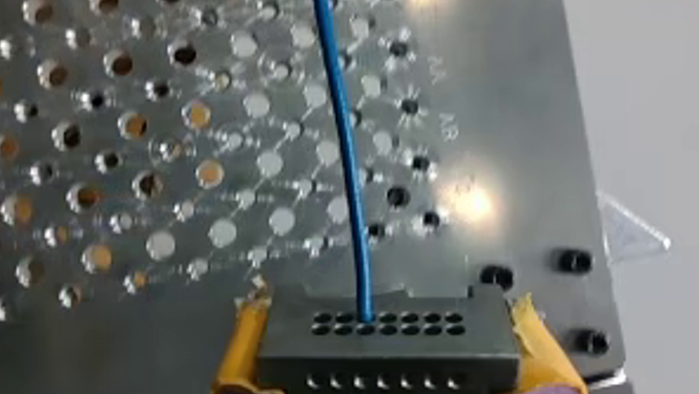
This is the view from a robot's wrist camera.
What's the z-distance of the point at 24,296 from the camera? Answer in cm. Number only.

22.7

If I drew a straight line from the point at 138,149 to the point at 242,215, how long would it be? Answer in cm. Number only.

3.9

Estimate the camera's range to the point at 669,331. Answer in cm. Number only.

27.9

Let me know the depth of the point at 239,119. Answer in cm. Number only.

23.6

distance from camera to the point at 216,291? Answer in cm. Number only.

23.5

What's the distance from my viewpoint to the point at 5,298? Answer in cm. Number only.

22.7

